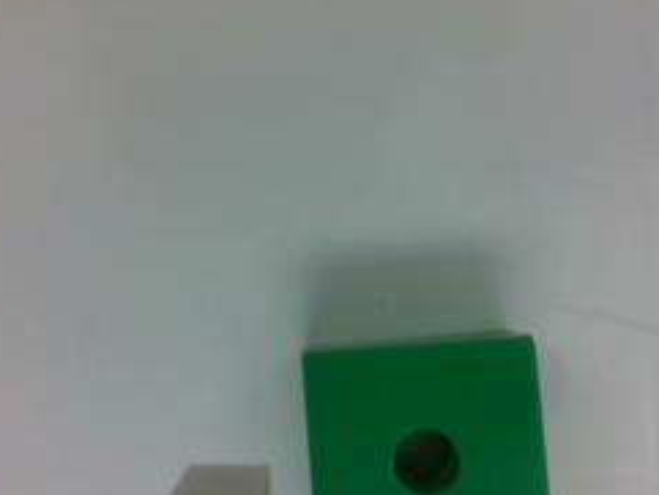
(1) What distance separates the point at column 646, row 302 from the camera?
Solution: about 0.238 metres
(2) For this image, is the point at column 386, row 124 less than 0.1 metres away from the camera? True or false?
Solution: false
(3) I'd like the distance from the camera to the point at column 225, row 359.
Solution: about 0.239 metres
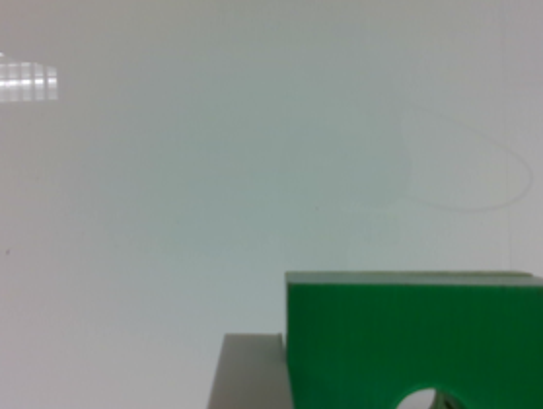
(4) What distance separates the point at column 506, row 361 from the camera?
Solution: about 0.108 metres
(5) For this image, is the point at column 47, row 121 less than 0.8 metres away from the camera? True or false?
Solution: true
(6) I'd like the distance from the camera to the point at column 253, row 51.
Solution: about 0.359 metres
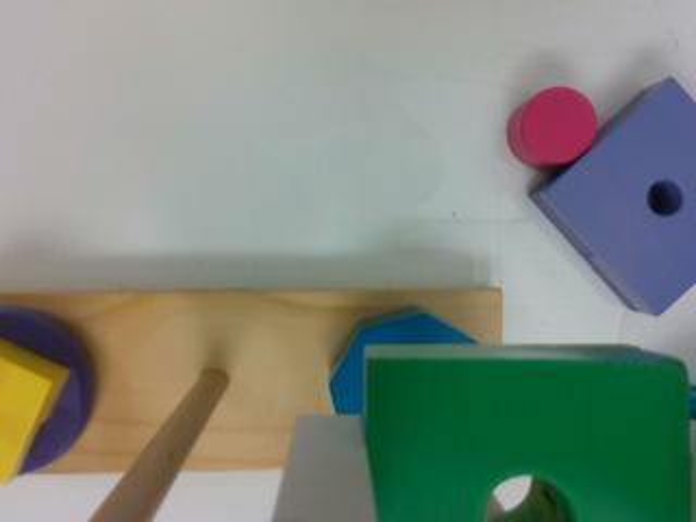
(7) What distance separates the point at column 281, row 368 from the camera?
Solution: about 0.315 metres
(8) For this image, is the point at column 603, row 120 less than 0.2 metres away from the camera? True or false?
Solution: false
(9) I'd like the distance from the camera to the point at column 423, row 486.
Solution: about 0.108 metres
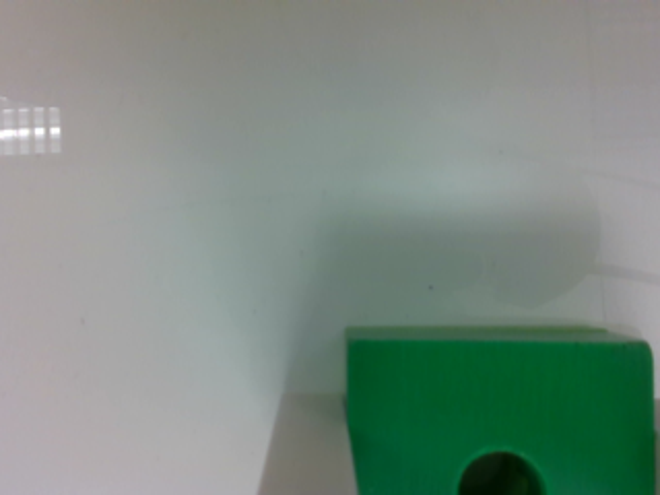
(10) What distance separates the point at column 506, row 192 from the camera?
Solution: about 0.152 metres
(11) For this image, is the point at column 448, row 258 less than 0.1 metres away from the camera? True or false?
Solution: false
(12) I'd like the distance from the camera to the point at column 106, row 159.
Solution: about 0.153 metres
